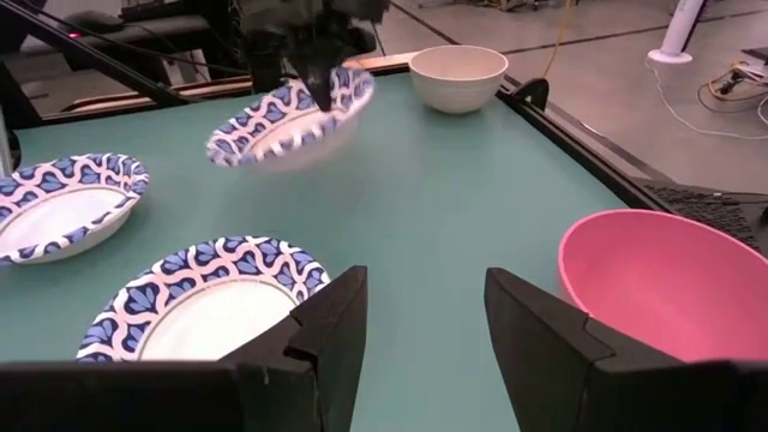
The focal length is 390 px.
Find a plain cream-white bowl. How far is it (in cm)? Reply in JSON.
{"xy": [465, 66], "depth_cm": 69.5}
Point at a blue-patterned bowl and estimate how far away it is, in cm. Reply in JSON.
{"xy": [238, 265], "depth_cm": 35.8}
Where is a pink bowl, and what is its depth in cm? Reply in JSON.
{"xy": [663, 277], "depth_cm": 32.5}
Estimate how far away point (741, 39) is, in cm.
404.0
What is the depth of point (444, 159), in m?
0.52
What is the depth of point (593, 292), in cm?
32.9
